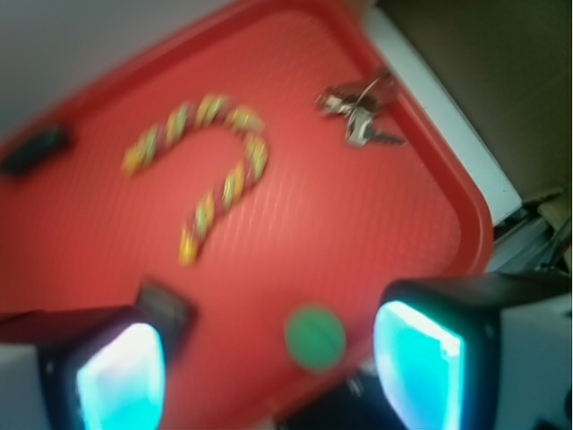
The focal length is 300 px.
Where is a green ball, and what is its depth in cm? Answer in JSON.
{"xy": [315, 338], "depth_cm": 18.2}
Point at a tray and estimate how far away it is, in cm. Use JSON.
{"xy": [341, 219], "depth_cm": 23.2}
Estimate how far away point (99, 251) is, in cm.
23.4
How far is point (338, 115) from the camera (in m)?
0.246
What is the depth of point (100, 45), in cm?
23.7
